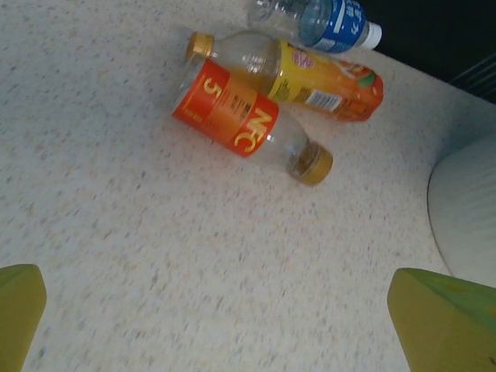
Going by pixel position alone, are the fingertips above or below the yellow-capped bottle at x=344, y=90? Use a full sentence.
The fingertips appear below the yellow-capped bottle at x=344, y=90 in the image.
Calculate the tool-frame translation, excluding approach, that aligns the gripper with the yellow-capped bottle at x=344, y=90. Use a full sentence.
Aligning the claw with the yellow-capped bottle at x=344, y=90 in the gripper frame takes 12.7 cm right and 2.4 cm down.
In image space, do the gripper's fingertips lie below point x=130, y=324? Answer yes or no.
No.
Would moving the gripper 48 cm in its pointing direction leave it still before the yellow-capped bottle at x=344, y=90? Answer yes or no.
No.
